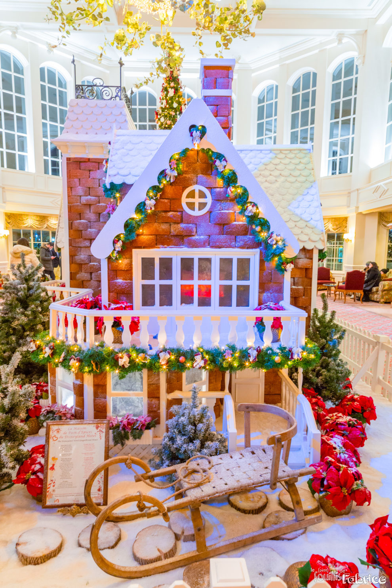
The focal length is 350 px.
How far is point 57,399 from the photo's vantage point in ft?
14.3

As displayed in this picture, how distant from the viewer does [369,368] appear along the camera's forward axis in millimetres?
5605

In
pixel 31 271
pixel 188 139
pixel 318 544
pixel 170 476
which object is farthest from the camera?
pixel 31 271

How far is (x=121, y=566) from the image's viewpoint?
7.83 feet

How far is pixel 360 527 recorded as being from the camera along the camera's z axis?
285 cm

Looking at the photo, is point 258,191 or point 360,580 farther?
point 258,191

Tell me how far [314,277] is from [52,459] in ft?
14.2

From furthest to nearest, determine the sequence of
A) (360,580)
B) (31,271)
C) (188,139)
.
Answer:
(31,271) → (188,139) → (360,580)

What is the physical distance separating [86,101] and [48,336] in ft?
16.3

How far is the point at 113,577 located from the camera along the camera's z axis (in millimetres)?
2398

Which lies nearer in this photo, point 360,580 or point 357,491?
point 360,580

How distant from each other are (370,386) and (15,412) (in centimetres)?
536

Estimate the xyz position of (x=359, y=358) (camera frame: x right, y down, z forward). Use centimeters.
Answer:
(278, 110, 589)

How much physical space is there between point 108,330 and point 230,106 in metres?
3.68

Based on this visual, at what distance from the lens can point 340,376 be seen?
4.78 metres

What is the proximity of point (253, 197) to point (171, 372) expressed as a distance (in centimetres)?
239

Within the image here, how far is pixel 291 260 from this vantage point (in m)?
4.59

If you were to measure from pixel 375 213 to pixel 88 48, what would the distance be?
47.2 feet

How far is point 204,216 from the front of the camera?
4668 millimetres

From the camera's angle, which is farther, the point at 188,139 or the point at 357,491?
the point at 188,139

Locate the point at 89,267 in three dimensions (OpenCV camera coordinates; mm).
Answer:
(-2054, -505, 6699)

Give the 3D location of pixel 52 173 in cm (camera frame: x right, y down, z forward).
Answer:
(-642, -537, 1546)

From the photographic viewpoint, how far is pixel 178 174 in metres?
4.50
